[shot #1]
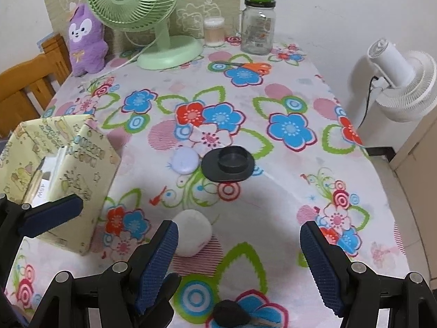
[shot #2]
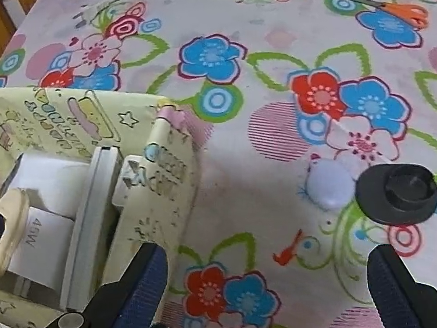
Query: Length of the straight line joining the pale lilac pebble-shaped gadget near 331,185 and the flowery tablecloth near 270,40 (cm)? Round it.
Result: 19
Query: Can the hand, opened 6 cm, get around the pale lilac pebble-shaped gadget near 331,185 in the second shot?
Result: yes
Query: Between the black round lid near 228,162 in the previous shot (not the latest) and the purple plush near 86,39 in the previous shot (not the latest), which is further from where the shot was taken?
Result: purple plush
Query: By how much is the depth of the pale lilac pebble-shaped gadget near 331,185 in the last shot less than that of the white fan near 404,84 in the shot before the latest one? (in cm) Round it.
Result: 21
